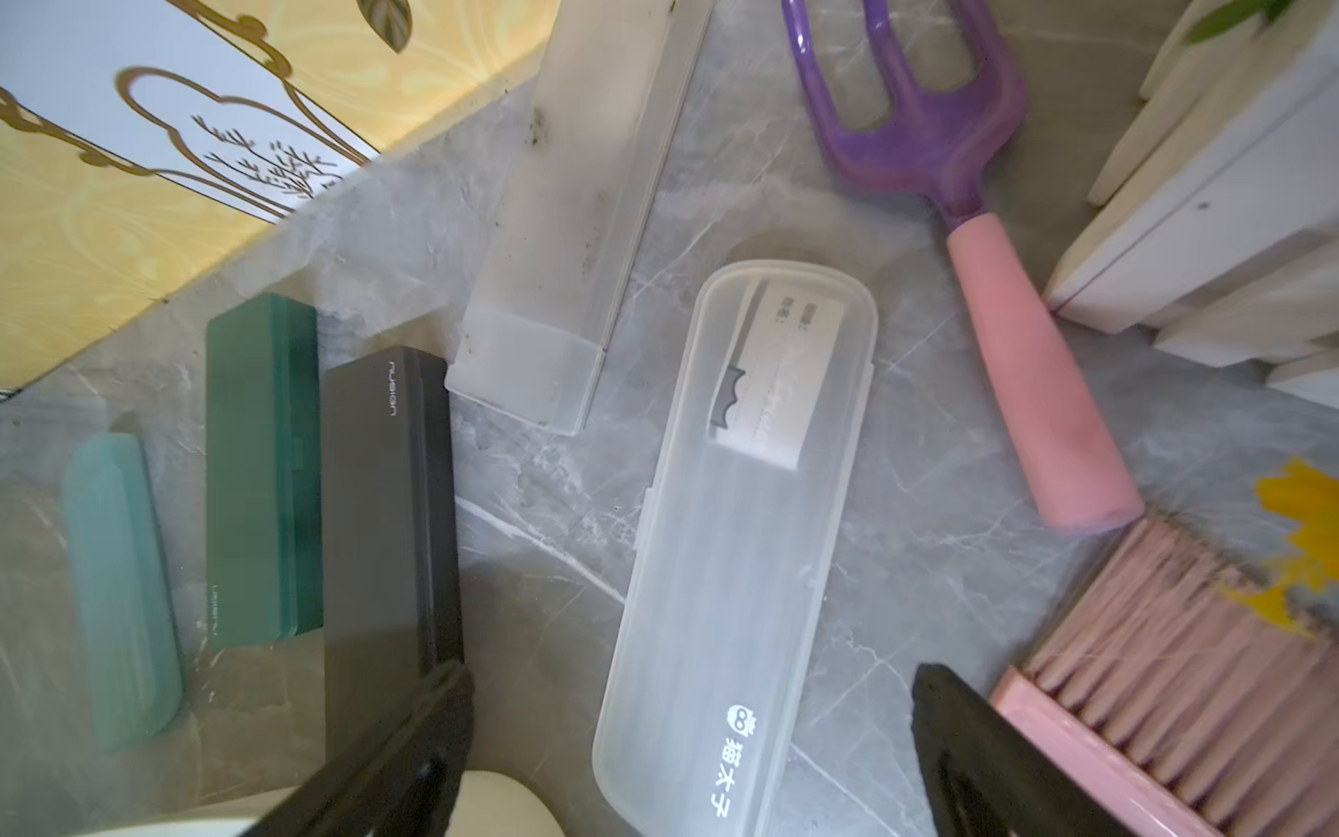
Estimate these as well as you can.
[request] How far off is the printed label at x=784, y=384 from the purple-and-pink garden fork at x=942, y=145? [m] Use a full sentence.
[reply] Between the purple-and-pink garden fork and the printed label, the distance is 0.102 meters.
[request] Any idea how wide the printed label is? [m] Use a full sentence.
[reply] The width across the printed label works out to 0.039 meters.
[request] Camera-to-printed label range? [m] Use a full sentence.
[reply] Seen from the camera, the printed label lies at a depth of 0.199 meters.
